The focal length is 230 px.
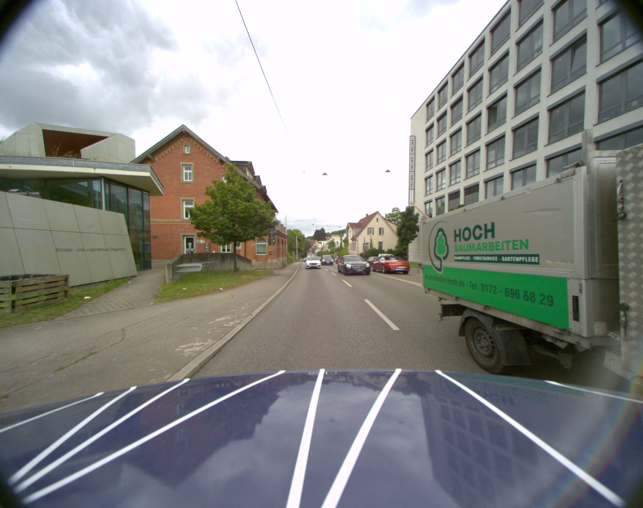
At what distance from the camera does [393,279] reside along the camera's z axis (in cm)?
1348

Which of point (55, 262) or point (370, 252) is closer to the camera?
point (55, 262)

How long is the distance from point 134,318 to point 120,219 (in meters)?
7.65

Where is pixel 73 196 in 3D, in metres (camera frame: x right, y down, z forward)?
(-14.38, -3.47, 13.03)

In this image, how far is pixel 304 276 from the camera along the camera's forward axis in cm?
1751

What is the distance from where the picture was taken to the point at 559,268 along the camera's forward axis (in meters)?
1.86

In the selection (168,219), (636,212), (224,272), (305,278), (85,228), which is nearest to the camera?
(636,212)

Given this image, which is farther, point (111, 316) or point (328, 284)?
point (328, 284)

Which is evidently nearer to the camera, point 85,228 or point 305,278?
point 85,228

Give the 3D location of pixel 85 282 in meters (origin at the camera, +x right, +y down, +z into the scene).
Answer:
(-9.07, 0.99, 8.65)

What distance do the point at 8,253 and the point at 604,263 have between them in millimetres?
12156

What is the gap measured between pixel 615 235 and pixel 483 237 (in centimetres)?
115

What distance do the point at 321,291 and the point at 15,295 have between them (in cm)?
875

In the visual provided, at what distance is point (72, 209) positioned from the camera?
28.3 ft

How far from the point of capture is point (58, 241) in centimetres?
796

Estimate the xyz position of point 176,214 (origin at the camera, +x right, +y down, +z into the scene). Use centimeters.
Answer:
(-1364, -391, 2098)

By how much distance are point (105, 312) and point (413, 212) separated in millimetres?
33364

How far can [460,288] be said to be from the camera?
2.98 metres

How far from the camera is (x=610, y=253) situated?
1.55 m

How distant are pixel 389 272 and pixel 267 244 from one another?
12018 millimetres

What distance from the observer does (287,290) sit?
35.8 ft

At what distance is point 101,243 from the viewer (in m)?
9.59

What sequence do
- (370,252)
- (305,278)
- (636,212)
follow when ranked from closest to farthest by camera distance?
(636,212)
(305,278)
(370,252)
